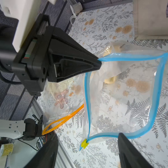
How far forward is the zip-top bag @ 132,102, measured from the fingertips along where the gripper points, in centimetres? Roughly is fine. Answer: 20 cm more.
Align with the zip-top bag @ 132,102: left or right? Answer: It's right for the zip-top bag @ 132,102.
